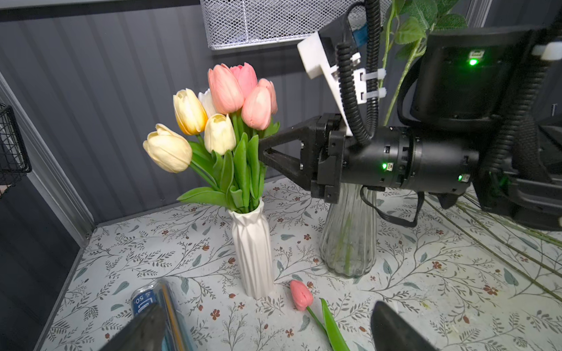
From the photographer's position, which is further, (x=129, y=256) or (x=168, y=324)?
(x=129, y=256)

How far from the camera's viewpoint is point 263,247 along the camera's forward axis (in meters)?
0.336

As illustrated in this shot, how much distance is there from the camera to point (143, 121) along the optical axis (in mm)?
519

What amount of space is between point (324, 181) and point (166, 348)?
0.974 ft

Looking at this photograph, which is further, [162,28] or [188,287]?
[162,28]

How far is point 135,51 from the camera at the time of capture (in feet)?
1.502

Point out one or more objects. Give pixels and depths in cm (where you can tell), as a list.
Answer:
- white ribbed vase [252,248]: 32.6 cm
- glass vase [348,235]

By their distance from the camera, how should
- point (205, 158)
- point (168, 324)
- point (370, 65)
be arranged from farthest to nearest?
point (168, 324) → point (205, 158) → point (370, 65)

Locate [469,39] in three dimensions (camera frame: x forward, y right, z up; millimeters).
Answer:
(155, 118, 80)

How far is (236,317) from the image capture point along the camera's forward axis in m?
0.369

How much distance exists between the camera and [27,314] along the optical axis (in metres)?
0.377

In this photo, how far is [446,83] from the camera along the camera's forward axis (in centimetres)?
17.1

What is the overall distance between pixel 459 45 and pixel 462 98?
1.32 inches

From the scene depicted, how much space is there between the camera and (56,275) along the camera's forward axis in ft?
1.503

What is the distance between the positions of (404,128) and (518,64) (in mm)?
75

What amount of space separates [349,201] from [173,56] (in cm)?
45.8

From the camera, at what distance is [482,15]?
27.52 inches

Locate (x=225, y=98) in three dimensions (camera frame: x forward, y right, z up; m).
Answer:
(0.228, -0.057, 0.072)
